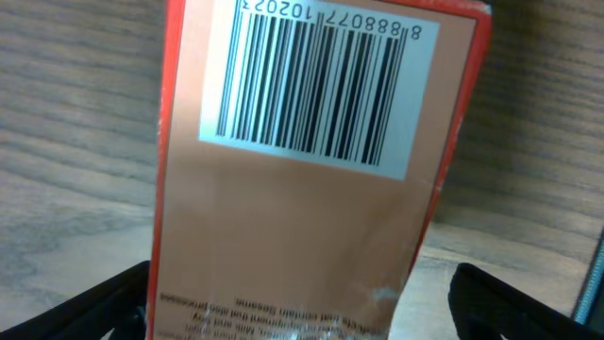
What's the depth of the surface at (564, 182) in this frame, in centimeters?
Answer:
10.8
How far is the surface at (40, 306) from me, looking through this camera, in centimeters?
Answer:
12.5
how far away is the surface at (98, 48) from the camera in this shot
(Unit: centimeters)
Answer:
9.8
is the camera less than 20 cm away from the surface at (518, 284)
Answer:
Yes.
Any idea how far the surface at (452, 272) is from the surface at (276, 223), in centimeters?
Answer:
8.9
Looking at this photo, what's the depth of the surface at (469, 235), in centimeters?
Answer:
11.3
